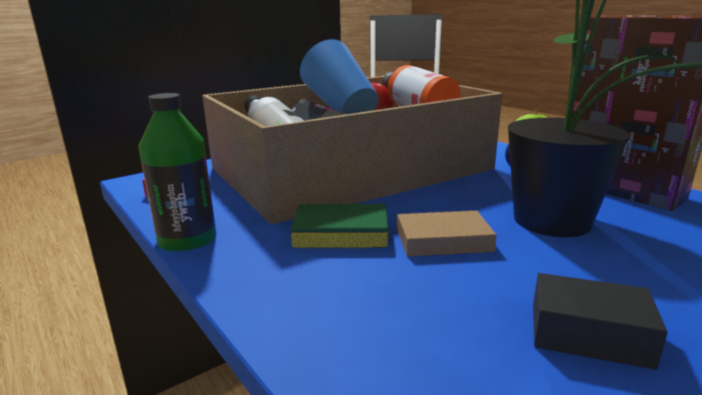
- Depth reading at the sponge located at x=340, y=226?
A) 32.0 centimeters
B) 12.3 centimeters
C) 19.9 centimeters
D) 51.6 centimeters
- D
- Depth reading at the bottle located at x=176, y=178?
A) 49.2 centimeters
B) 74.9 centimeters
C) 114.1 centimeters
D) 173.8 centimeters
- A
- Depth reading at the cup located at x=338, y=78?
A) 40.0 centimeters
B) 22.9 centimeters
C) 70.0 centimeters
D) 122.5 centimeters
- C
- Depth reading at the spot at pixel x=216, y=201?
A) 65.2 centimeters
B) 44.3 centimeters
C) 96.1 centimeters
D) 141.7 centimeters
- A
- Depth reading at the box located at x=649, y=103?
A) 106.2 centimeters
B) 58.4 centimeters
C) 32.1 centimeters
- B
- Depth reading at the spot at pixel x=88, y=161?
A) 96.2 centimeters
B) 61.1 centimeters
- A
